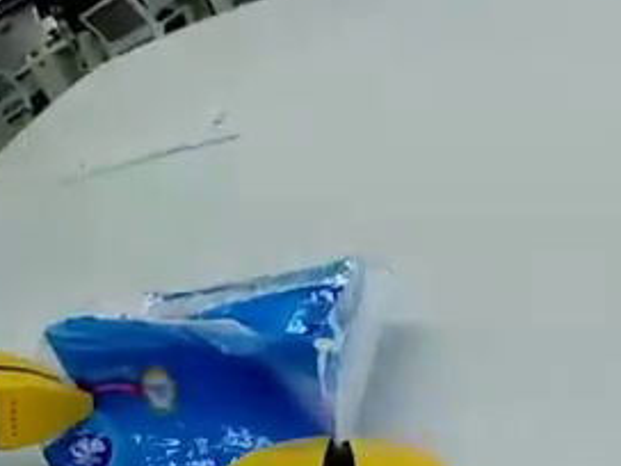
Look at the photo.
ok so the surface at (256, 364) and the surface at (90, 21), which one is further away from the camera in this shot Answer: The surface at (90, 21), I'd say.
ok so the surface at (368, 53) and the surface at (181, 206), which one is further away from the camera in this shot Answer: The surface at (368, 53), I'd say.
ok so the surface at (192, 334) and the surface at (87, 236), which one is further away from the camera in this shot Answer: The surface at (87, 236), I'd say.
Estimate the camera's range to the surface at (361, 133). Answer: It's 31.5 cm away.
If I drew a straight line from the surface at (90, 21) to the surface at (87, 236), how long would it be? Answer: Estimated: 297.7 cm.
